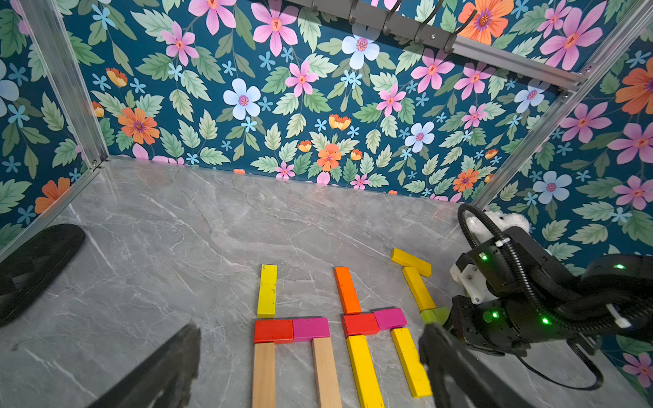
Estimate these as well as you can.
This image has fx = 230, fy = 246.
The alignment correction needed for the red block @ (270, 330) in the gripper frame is 69 millimeters left and 234 millimeters down.
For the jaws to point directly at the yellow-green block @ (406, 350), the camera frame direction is down.
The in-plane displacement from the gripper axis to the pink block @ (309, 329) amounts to 10 millimeters left and 248 millimeters down.
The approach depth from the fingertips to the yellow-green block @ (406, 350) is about 176 millimeters.
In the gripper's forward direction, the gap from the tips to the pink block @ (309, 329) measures 184 millimeters.
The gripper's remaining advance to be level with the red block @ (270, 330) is 172 millimeters.
